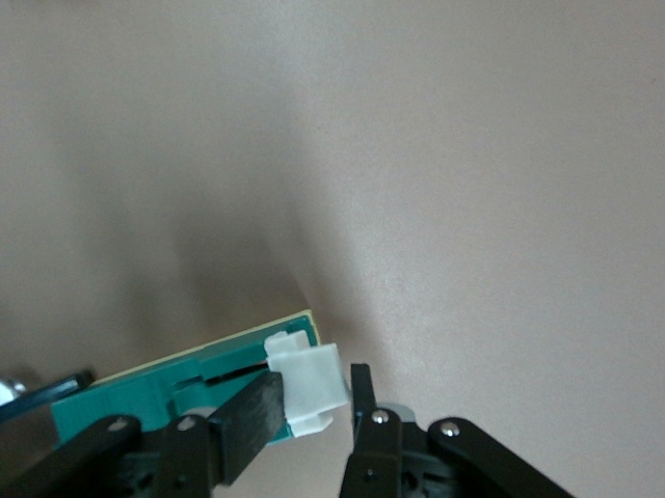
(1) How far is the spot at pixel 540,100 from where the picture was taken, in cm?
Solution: About 21.6 cm
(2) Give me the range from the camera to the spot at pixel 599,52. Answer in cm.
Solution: About 21.8 cm
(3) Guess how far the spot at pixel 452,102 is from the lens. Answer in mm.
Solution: About 215 mm
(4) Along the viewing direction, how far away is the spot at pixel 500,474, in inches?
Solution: About 3.6 in
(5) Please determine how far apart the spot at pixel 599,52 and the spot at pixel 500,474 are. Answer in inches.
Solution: About 9.1 in
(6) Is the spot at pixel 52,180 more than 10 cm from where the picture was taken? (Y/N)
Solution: Y
